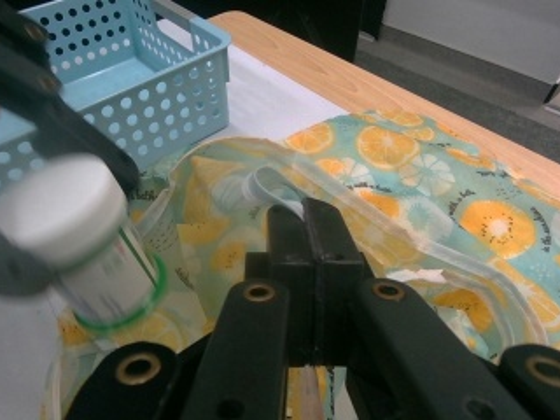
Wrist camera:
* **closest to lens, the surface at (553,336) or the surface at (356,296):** the surface at (356,296)
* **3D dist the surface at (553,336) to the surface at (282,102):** 11.7 inches
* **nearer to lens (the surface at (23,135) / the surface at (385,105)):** the surface at (23,135)
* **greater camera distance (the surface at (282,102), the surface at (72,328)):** the surface at (282,102)
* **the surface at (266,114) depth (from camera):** 15.0 inches
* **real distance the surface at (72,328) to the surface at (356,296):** 8.4 inches
